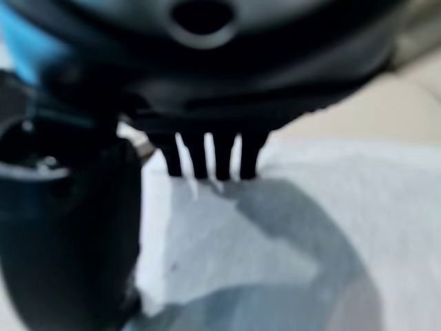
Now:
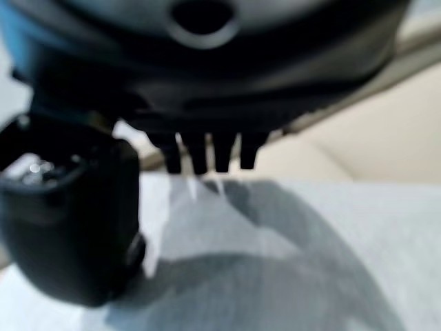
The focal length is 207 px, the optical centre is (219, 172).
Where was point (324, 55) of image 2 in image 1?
on the gripper
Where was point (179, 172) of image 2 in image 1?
on the gripper
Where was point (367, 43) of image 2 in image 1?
on the gripper
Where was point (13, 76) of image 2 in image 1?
on the gripper
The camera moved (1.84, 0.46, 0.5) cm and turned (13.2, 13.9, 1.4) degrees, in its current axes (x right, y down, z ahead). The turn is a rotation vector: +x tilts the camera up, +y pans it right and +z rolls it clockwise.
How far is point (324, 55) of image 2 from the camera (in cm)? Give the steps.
In image 1: it moves with the camera, so can't triangulate
Estimated depth ≈ 4.6 cm
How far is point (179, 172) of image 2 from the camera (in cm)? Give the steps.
In image 1: it moves with the camera, so can't triangulate
Estimated depth ≈ 13.0 cm
